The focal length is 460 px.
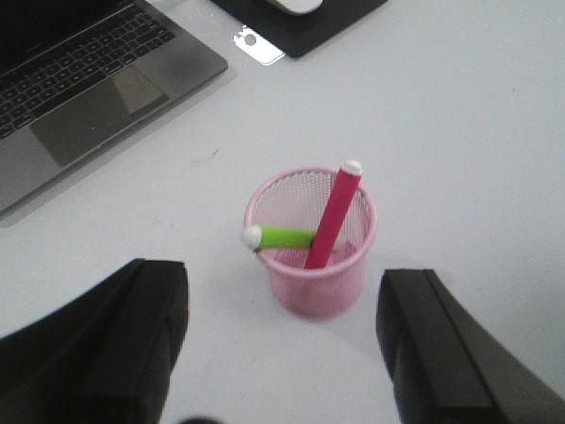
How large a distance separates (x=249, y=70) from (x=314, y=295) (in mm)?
312

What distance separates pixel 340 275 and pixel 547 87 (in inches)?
13.24

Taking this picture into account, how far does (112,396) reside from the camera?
75 millimetres

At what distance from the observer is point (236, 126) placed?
494mm

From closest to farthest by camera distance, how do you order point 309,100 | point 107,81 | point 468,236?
point 468,236 → point 309,100 → point 107,81

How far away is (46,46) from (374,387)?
1.828ft

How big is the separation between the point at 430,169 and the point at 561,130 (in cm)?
13.3

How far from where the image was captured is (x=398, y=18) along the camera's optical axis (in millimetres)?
554

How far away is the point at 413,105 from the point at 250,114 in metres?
0.175

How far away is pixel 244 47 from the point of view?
0.560 m

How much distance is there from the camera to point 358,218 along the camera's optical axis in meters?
0.332

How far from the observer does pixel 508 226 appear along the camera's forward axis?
0.397 metres

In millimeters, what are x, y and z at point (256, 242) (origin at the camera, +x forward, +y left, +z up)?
(293, 16, -19)

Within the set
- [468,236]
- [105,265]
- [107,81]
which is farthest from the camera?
[107,81]

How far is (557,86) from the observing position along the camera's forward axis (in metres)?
0.469

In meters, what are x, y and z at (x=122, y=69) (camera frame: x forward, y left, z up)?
(0.550, 0.192, 0.170)

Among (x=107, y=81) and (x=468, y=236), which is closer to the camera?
(x=468, y=236)

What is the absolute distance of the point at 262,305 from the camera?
0.387 m

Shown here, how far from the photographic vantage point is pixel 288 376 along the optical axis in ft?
1.169

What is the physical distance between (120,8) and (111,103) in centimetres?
18.0

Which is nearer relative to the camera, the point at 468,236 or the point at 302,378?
the point at 302,378

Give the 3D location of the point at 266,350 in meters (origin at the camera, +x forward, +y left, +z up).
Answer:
(0.368, 0.013, -0.108)
